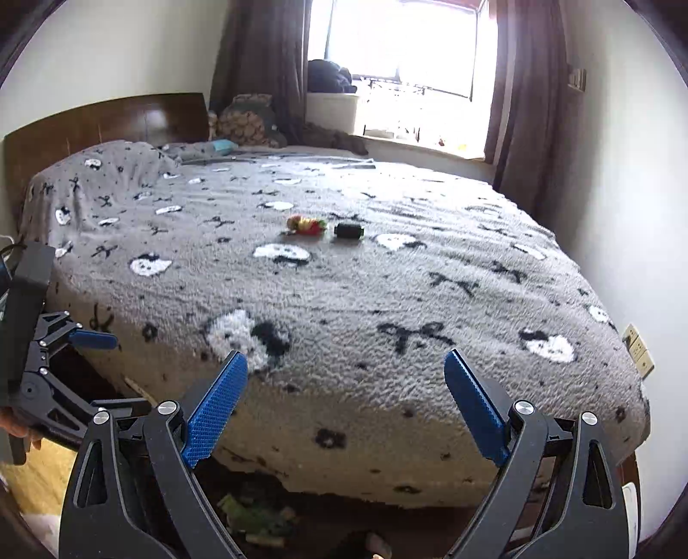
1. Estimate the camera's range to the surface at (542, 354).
24.8 cm
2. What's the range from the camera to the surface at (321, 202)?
64.0 cm
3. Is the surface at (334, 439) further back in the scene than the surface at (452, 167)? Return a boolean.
false
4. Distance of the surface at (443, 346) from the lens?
26.4 cm
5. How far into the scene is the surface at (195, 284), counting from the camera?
32.5 cm
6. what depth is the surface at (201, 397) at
7.8 cm
